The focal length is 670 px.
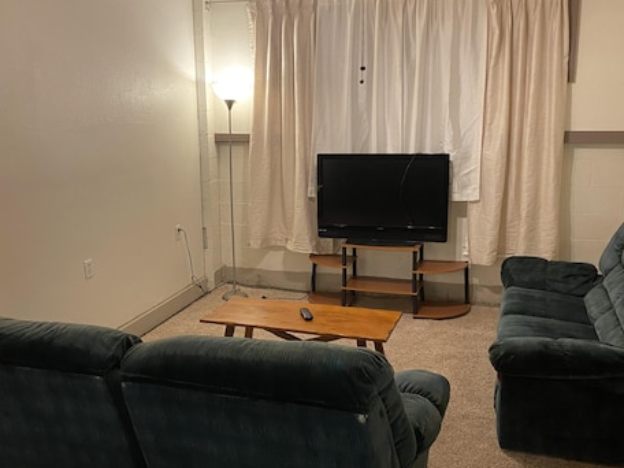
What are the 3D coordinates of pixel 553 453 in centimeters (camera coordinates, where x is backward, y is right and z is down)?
(-292, 104, 95)

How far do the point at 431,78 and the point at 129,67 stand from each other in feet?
6.94

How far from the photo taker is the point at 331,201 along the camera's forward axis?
16.6ft

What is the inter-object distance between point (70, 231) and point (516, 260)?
265 centimetres

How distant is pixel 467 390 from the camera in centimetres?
363

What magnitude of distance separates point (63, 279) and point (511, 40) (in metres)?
3.30

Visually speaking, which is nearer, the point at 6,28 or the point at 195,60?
the point at 6,28

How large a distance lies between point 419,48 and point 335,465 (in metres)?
3.68

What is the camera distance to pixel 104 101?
3954 mm

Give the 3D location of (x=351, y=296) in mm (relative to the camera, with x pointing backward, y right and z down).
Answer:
(-5129, 297, 477)

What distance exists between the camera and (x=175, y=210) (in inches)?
194

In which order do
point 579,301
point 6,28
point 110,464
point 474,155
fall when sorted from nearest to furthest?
point 110,464
point 6,28
point 579,301
point 474,155

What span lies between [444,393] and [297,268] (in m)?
3.23

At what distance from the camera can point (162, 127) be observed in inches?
183

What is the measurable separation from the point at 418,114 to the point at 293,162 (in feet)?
3.33

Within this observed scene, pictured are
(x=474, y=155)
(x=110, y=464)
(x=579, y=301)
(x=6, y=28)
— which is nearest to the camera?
(x=110, y=464)

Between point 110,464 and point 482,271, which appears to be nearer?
point 110,464

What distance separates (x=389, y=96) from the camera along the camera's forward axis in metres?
4.94

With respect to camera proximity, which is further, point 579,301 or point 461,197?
point 461,197

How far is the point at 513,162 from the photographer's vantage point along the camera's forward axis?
186 inches

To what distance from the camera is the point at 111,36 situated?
3.99m

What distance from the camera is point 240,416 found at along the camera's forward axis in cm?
173

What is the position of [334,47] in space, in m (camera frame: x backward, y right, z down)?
(-4.97, 0.17, -1.39)
